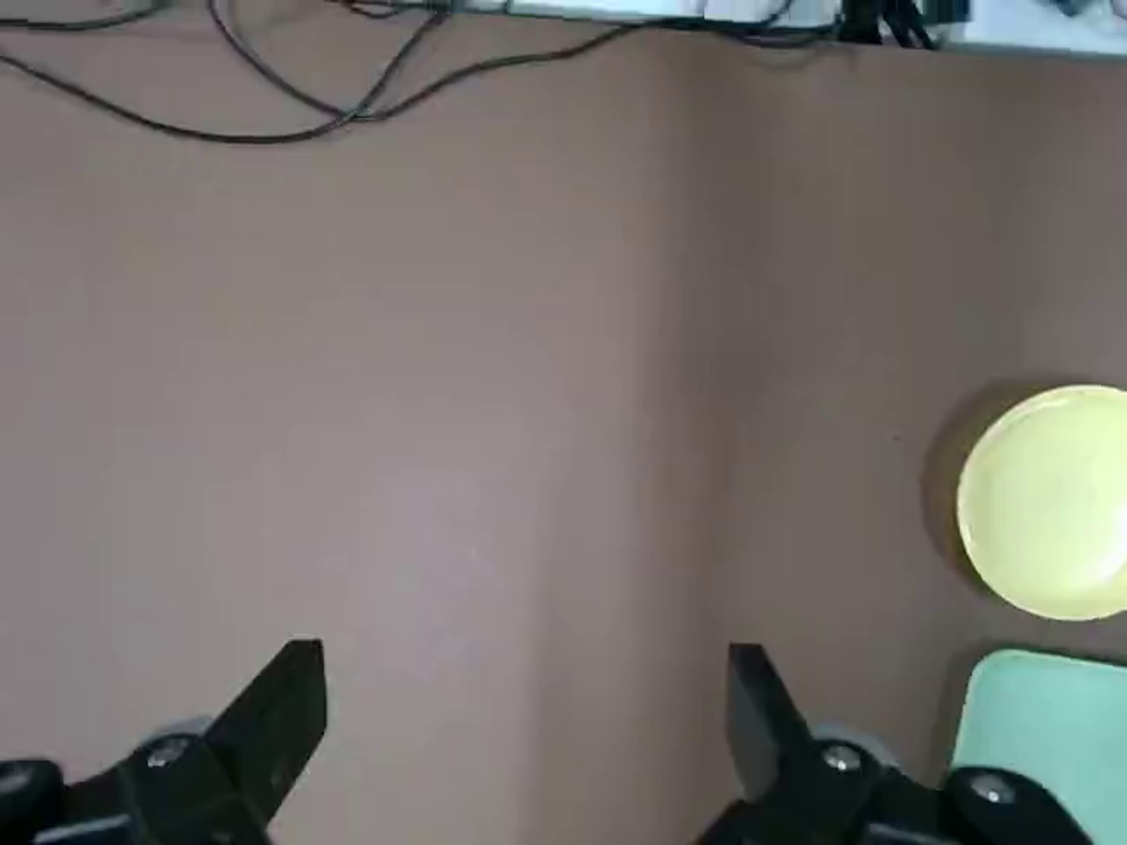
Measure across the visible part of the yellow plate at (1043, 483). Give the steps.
Real span ≈ 17.7 cm
Edge pixels: (1041, 393), (1041, 615)
Apparent span = 615 − 393 = 222 px
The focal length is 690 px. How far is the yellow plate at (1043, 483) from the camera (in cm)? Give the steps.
Depth = focal length × real span ÷ apparent span = 690 × 17.7 ÷ 222 = 55.0 cm
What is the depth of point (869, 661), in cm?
56.1
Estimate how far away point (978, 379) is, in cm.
54.1
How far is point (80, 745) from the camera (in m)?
0.586
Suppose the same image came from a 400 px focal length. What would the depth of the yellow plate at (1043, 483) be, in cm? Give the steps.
Depth = focal length × real span ÷ apparent span = 400 × 17.7 ÷ 222 = 31.9 cm
